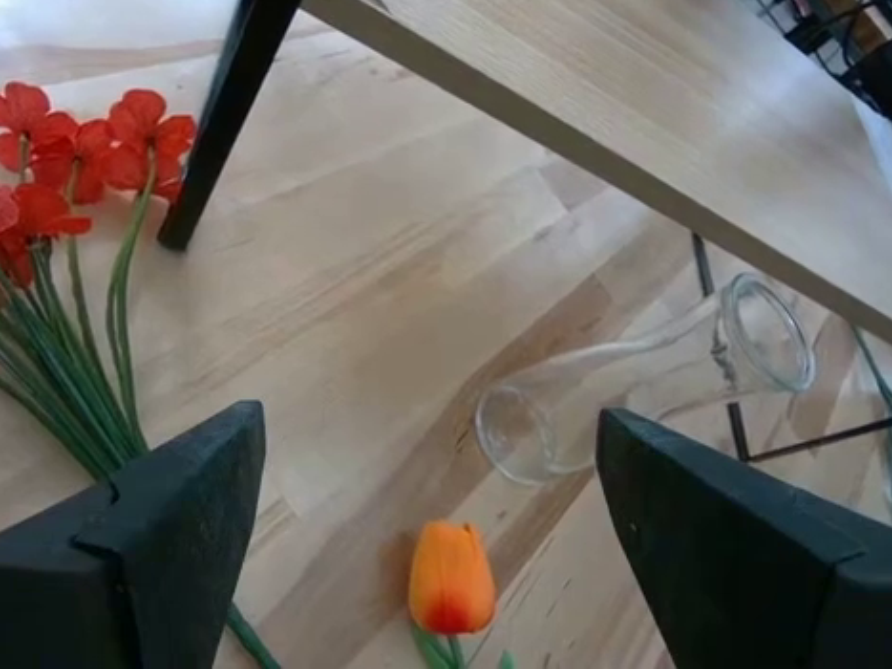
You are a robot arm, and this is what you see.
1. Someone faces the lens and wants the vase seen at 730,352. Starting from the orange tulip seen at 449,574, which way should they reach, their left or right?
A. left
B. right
A. left
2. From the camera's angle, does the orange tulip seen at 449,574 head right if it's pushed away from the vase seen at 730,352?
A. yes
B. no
B. no
